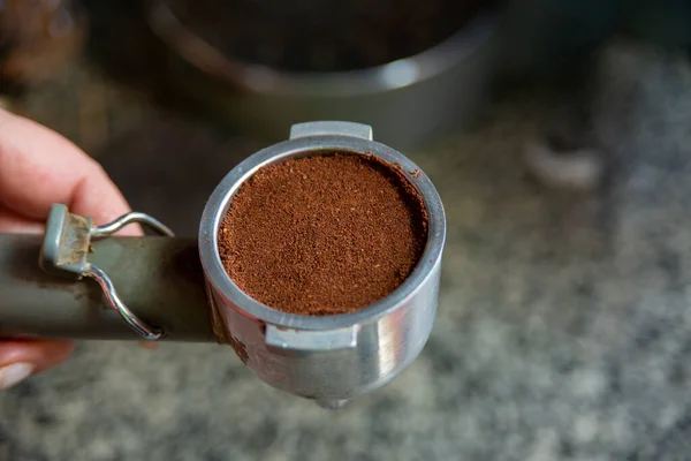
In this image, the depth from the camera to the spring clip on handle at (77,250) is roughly 32.9 centimetres.
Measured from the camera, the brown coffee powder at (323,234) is 30.8 centimetres away.
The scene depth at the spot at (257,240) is 30.8 centimetres.
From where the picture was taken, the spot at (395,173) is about 32.0 centimetres away.
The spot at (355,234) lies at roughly 30.7 centimetres from the camera.
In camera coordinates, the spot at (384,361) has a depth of 30.4 centimetres.
